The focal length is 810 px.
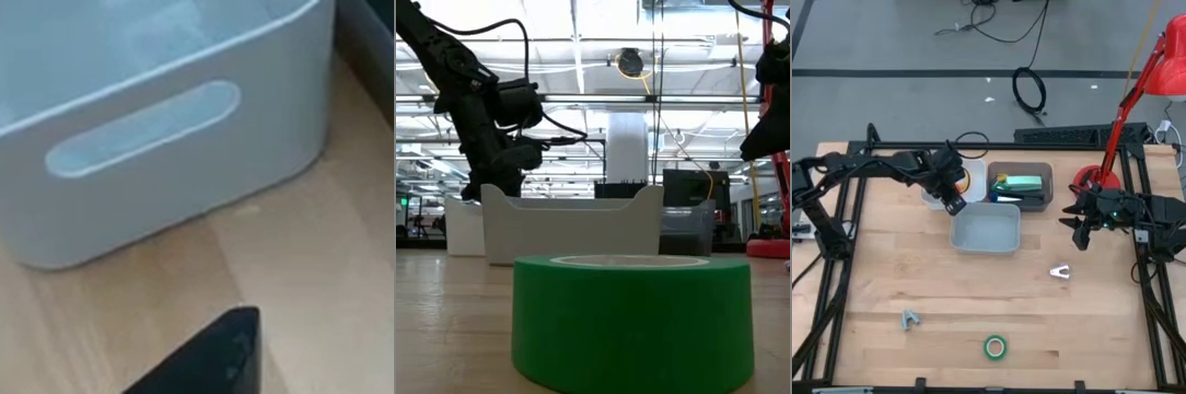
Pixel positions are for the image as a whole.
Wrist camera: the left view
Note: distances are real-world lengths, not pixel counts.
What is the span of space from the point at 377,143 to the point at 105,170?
0.101 metres

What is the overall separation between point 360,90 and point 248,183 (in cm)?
6.1

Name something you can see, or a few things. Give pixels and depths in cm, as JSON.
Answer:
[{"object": "empty light grey bin", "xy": [83, 170], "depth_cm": 23.6}]

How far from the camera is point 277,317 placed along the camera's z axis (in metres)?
0.256

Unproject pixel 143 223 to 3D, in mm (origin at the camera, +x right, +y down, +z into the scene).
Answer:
(-17, 9, 270)

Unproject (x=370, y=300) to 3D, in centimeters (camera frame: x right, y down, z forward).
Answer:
(5.5, 3.3, 25.2)

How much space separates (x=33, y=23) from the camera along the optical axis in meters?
0.349

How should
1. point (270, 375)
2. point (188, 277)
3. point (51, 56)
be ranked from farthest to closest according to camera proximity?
point (51, 56) → point (188, 277) → point (270, 375)

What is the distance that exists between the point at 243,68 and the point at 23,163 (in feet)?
0.211

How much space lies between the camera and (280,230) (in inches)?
10.74

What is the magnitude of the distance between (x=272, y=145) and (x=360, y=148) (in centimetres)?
4.2

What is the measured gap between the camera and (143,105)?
0.216 metres

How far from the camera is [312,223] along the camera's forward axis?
27.1cm

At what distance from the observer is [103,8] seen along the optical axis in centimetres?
34.6

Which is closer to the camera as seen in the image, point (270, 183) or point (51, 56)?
point (270, 183)

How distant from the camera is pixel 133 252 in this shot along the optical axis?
0.280m

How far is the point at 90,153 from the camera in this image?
0.842 feet
